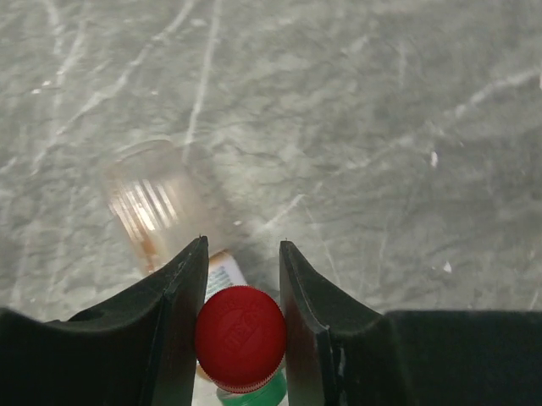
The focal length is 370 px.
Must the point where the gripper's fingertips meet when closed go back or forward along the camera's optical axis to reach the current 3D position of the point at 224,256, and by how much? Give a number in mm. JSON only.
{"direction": "forward", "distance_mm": 67}

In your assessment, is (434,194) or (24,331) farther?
(434,194)

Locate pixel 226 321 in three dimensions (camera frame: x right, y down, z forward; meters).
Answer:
(-0.013, 0.034, 0.105)

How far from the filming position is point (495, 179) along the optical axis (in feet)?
0.729

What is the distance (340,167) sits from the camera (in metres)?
0.235

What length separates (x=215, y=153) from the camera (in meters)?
0.246

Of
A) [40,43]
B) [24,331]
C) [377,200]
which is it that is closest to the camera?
[24,331]

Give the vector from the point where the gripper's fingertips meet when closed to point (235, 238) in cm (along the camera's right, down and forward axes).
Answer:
(-1.3, 0.6, 9.8)

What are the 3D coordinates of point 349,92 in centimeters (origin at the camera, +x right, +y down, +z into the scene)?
(4.9, -6.9, 23.2)

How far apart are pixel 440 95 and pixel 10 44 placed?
0.305m

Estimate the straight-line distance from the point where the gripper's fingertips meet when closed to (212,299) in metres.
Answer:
0.040

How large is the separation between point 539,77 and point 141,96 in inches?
9.74

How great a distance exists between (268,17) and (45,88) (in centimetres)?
17.0

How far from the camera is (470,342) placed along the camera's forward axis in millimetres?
32

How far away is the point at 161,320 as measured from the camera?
80 millimetres

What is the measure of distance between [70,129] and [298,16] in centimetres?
17.8

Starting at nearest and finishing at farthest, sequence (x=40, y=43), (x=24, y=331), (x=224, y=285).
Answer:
(x=24, y=331) < (x=224, y=285) < (x=40, y=43)

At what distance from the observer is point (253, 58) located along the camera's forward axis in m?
0.239

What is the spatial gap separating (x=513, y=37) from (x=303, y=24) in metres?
0.123

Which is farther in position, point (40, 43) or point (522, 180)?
point (40, 43)

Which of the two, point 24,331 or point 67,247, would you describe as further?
point 67,247

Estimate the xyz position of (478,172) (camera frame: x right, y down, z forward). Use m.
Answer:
(0.124, -0.019, 0.223)

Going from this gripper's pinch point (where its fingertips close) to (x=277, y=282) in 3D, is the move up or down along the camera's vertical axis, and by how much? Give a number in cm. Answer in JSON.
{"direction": "down", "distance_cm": 3.5}

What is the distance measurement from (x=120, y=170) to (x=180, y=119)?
0.056 meters

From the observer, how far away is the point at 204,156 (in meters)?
0.247

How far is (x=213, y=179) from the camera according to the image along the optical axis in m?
0.247

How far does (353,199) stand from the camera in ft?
0.770
